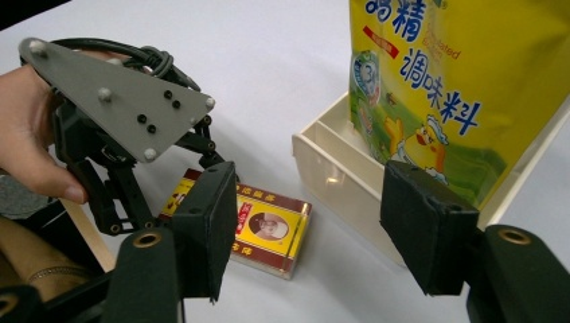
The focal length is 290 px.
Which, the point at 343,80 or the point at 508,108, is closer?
the point at 508,108

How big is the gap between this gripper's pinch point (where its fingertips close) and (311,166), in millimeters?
103

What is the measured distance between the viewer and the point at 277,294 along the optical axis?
22.8 centimetres

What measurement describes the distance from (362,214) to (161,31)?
41.4cm

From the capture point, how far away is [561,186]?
10.27 inches

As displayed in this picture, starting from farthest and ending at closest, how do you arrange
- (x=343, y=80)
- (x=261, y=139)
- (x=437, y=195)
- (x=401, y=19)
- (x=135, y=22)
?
(x=135, y=22) → (x=343, y=80) → (x=261, y=139) → (x=401, y=19) → (x=437, y=195)

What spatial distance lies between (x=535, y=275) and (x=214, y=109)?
0.328m

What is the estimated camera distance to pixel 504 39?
10.5 centimetres

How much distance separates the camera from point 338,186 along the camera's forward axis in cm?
20.2

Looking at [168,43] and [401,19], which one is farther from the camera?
[168,43]

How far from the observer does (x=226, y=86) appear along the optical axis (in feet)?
1.198

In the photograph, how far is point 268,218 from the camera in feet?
0.781

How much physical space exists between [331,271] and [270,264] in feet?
0.169

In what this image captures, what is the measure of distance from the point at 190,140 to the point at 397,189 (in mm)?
186

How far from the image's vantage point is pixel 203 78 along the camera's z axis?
377 mm

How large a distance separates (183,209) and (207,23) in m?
0.448

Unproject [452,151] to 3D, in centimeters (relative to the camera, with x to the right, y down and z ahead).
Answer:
(8.7, -0.5, 15.0)

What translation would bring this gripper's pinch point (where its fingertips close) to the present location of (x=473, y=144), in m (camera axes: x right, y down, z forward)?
(0.080, -0.015, 0.024)

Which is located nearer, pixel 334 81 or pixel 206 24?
pixel 334 81

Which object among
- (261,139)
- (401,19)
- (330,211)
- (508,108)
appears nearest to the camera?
(508,108)

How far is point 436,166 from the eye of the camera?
16.7 centimetres

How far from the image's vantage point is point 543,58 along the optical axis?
9.9cm

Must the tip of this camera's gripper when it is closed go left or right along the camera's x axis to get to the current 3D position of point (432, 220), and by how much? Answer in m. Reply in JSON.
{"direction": "right", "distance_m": 0.028}

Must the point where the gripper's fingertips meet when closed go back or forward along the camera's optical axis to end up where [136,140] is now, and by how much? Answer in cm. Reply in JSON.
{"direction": "forward", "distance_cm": 4.4}

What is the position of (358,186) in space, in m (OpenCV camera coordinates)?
(0.044, 0.015, 0.176)

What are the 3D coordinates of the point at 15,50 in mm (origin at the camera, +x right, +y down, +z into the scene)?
(-413, -171, 447)

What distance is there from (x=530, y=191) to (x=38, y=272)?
0.464 metres
